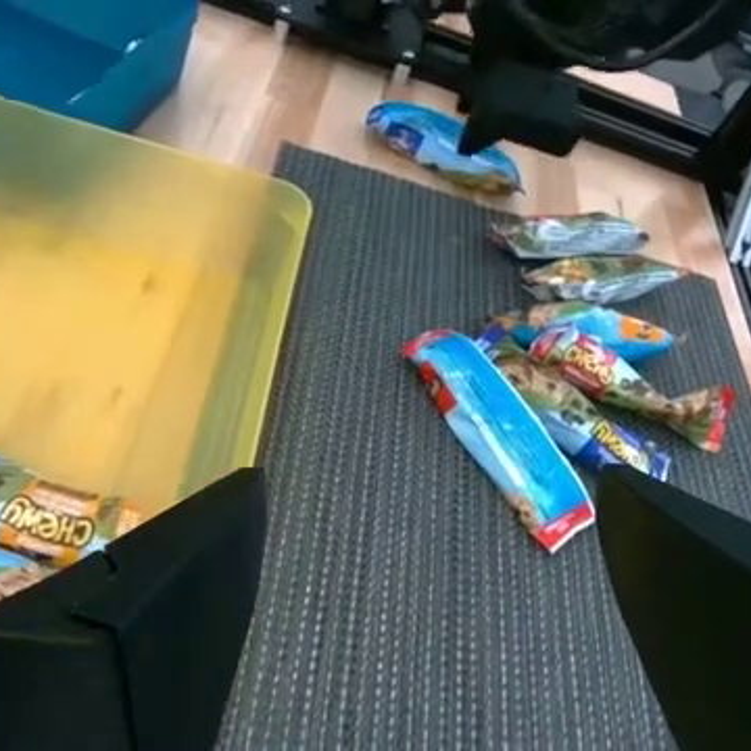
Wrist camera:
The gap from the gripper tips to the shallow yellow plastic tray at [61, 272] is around 31.8 centimetres.
